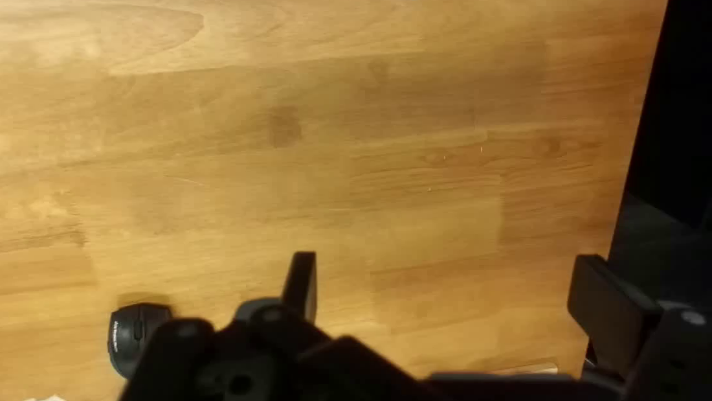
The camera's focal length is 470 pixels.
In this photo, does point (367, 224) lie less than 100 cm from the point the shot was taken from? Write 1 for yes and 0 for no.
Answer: 1
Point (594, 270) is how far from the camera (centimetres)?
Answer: 14.5 cm or so.
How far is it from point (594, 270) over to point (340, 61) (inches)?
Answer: I'd say 12.9 in.
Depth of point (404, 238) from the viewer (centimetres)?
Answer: 51.4 cm.
